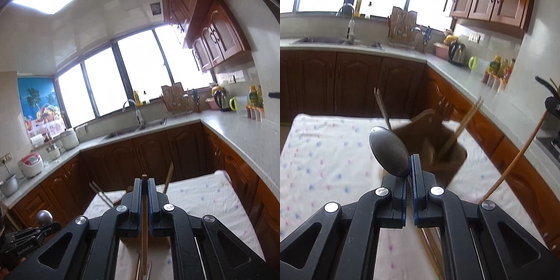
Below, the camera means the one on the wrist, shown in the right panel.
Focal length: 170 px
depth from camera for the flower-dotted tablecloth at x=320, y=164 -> About 34.6 centimeters.
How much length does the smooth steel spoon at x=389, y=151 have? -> About 3.7 centimeters.
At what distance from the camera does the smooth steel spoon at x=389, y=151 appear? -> About 9.5 centimeters.
